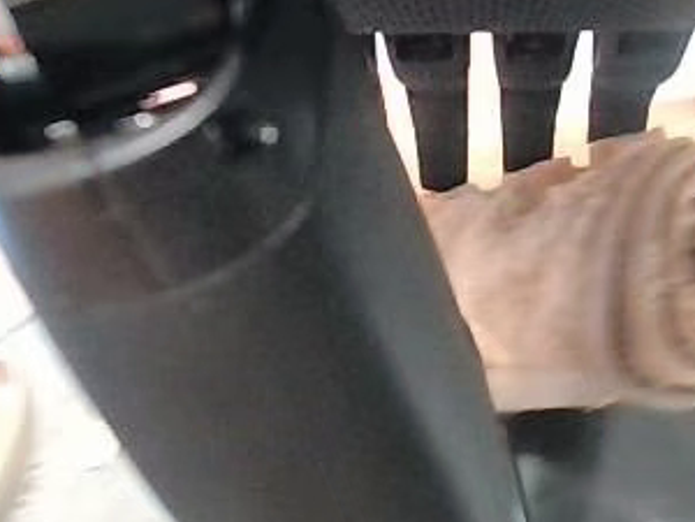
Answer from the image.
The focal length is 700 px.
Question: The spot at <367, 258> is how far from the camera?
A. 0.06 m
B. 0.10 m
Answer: A

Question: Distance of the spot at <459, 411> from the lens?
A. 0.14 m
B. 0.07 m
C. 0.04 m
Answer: B

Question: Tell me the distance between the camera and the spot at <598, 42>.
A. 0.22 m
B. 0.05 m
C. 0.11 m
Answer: C

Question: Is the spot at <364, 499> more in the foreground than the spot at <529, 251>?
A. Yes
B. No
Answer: A

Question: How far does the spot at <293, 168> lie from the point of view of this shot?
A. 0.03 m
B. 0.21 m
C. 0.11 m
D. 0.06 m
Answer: D

